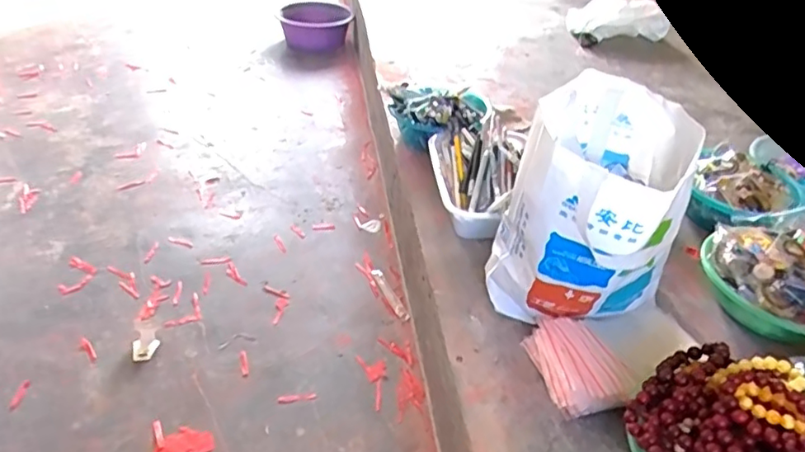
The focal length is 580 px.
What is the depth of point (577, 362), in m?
0.72
